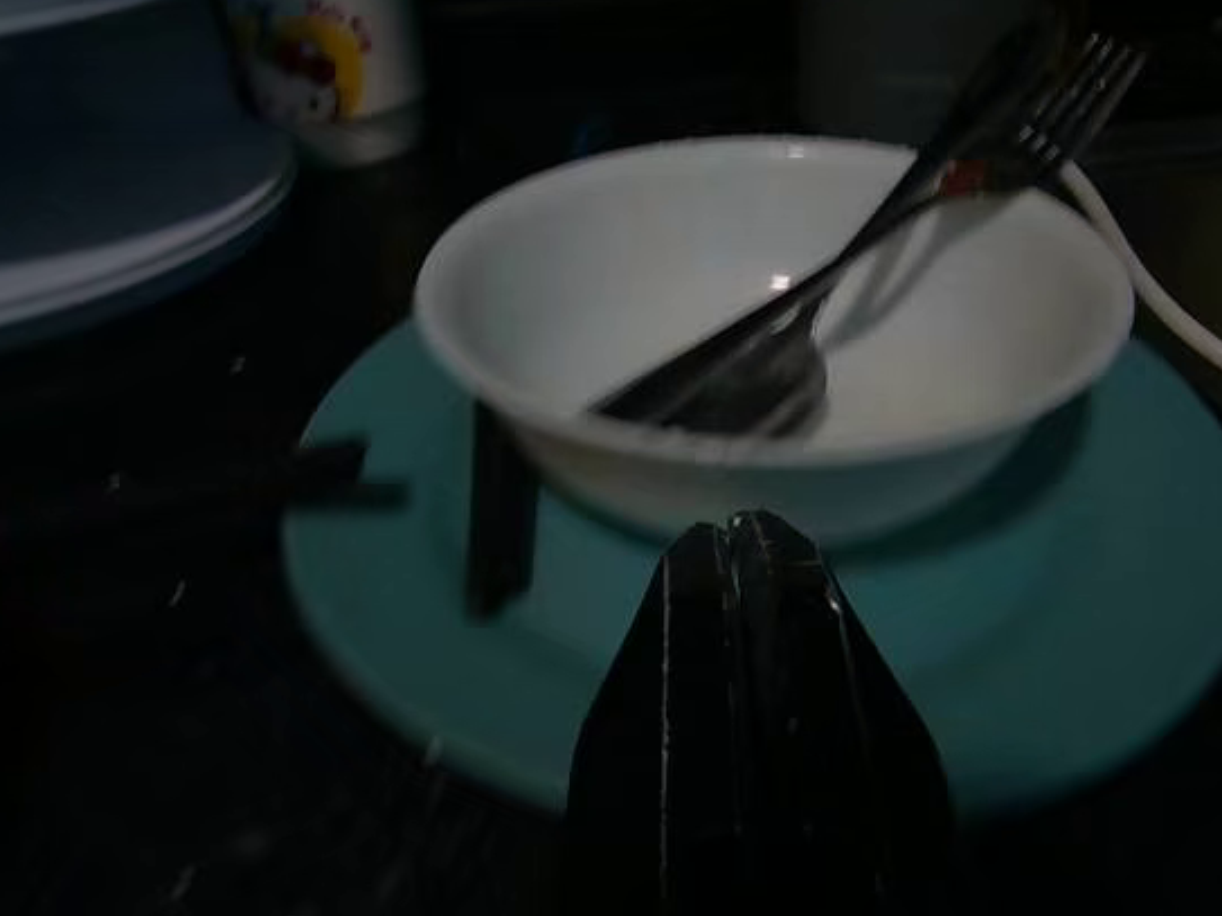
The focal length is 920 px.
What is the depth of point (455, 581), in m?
0.192
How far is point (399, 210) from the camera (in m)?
0.394
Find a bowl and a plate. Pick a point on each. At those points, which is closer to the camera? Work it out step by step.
Bowl: at (592, 268), depth ≈ 25.4 cm
Plate: at (1052, 617), depth ≈ 18.0 cm
Compare the depths: 18.0 < 25.4
Closer to the camera: plate
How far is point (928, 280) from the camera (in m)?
0.243
